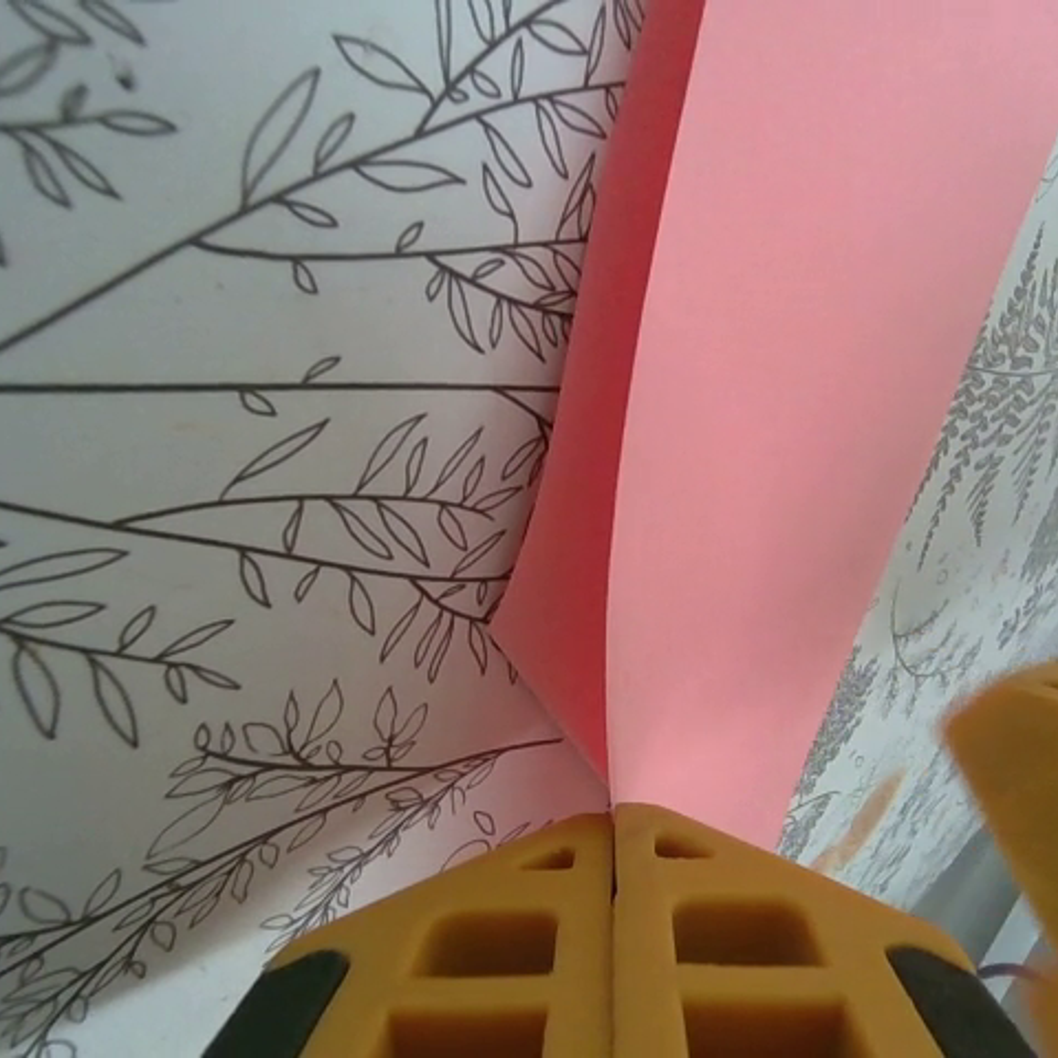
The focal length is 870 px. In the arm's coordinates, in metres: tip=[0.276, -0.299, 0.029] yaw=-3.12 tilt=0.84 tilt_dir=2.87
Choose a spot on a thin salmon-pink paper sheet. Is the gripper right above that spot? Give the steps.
Thin salmon-pink paper sheet: pixel (818, 177)
Going straight down, the gripper lands at: (495, 754)
Gap right in the image ≈ 0.052 m
Gap up in the image ≈ 0.056 m
Image right, in the arm's axes = (cos(yaw), sin(yaw)) = (cos(-3.12), sin(-3.12)) = (-1.000, -0.022)
Image up, in the arm's axes = (-sin(yaw), cos(yaw)) = (0.022, -1.000)
Move = gap right * image right + gap up * image up = 0.052 * (-1.000, -0.022) + 0.056 * (0.022, -1.000) = (-0.051, -0.057) m
Target = tip + move = (0.276, -0.299) + (-0.051, -0.057) = (0.225, -0.356) m
Distance to move = sqrt((-0.051)^2 + (-0.057)^2) = 0.076 m
Lined up (within 0.02 m)? 0.076 >= 0.02, so no
